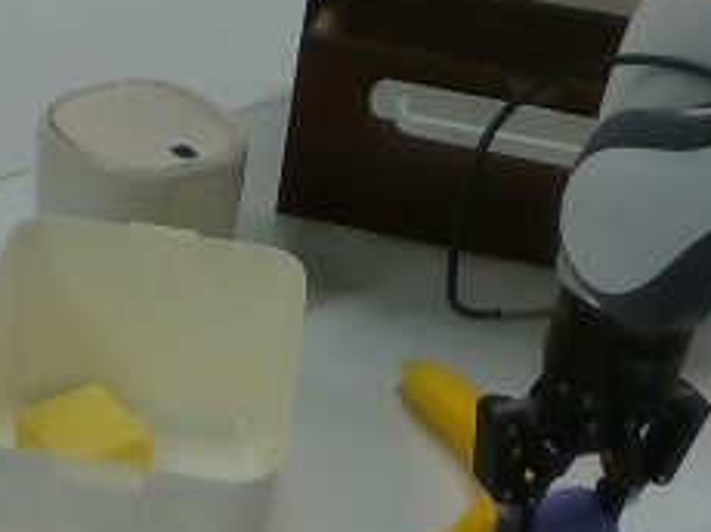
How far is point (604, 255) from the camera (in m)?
0.840
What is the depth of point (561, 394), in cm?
102.9
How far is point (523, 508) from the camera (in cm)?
107.2
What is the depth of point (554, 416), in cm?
103.4
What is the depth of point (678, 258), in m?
0.815
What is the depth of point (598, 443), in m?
1.057
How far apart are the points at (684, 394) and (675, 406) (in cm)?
0.9
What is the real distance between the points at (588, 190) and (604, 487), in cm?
31.1
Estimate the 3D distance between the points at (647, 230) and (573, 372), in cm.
20.8
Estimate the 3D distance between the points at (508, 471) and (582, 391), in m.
0.064
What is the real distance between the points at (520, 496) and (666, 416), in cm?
9.7
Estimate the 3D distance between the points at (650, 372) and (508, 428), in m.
0.081
